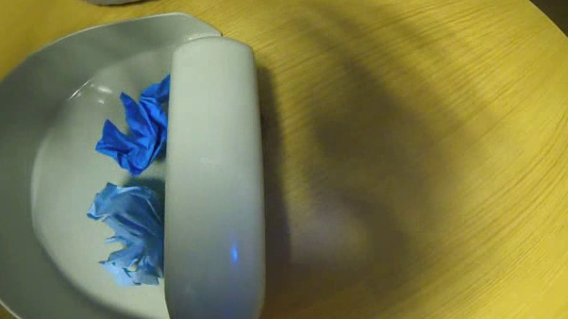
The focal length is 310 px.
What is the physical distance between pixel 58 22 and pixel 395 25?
249mm

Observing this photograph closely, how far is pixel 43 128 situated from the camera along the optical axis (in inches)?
5.89

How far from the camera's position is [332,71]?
0.495ft

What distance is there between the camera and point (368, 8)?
0.15 metres

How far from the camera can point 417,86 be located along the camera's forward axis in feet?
0.48

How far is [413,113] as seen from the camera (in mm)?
145

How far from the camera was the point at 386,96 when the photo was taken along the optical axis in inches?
5.80

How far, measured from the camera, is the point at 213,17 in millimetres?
161

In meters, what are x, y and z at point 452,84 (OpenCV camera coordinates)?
(0.096, -0.050, 0.145)

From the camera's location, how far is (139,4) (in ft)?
0.55

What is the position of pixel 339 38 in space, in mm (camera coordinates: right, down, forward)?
(34, -76, 153)

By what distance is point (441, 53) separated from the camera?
0.486 feet

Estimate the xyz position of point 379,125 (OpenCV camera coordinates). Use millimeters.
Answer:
(48, -20, 146)

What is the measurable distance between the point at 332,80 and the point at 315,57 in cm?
1.7
